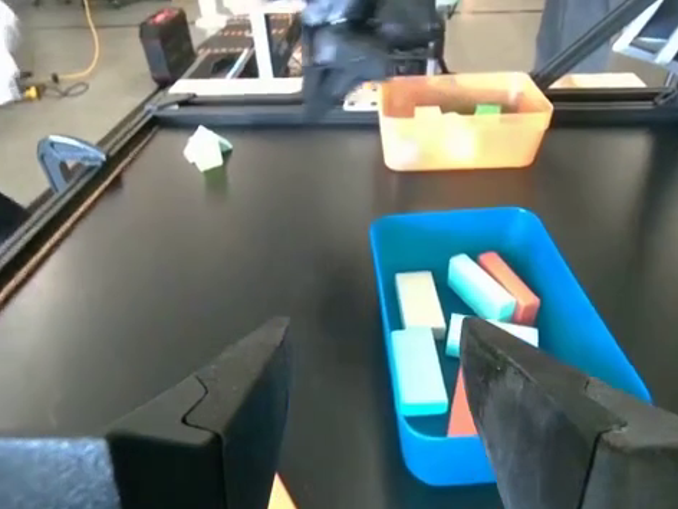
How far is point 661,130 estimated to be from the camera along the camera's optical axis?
1.893 feet

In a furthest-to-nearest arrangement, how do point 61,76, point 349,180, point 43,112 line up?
point 61,76 > point 43,112 > point 349,180

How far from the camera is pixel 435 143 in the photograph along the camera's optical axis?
50.6cm

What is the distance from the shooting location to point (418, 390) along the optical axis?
29.0cm

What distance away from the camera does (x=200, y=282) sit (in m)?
0.412

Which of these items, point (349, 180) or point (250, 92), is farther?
point (250, 92)

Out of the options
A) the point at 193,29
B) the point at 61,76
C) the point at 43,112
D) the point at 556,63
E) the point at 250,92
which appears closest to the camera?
the point at 556,63

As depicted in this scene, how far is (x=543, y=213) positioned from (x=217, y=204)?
0.338 m

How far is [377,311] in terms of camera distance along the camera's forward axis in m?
0.372

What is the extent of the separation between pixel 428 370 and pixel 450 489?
0.233 ft

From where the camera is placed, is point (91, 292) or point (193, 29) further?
point (193, 29)

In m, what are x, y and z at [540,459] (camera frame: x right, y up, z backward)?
(0.032, -0.032, -0.073)

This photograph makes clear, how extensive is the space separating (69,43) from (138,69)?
100.2 cm

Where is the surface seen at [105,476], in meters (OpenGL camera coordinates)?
(-0.018, -0.017, -0.035)

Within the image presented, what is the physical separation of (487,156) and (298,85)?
1.178 feet

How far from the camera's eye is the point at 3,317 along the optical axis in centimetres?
39.4

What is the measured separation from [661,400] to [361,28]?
12.72 inches

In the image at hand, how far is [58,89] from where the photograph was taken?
3.349 meters

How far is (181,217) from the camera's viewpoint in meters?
0.494

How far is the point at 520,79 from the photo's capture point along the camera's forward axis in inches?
22.22

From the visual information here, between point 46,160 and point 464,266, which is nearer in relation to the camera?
point 464,266

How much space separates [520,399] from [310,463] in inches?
9.02

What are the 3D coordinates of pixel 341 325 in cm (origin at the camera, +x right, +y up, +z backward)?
(0.2, -5.5, -36.2)
